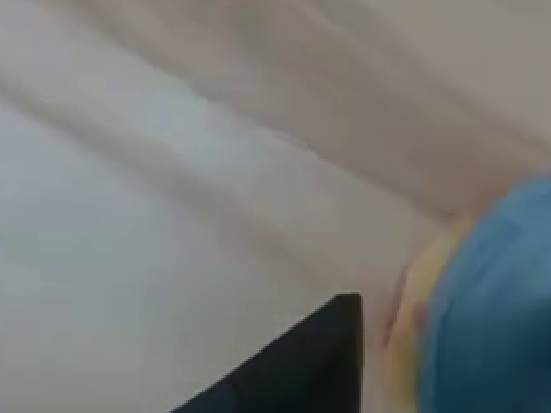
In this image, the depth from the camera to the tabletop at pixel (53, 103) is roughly 0.136 m.
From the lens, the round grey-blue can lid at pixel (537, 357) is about 0.098 m away.
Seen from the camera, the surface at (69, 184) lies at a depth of 0.134 m.
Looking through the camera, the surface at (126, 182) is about 0.134 m away.
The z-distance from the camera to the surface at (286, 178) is 0.134 m.
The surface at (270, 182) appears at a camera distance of 0.134 m.
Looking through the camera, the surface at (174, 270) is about 0.131 m away.
